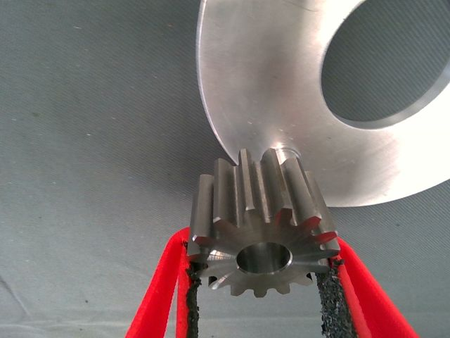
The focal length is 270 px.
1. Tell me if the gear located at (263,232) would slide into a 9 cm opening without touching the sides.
Yes
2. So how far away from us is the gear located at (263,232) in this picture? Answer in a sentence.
The camera is separated from the gear located at (263,232) by 7.0 cm.
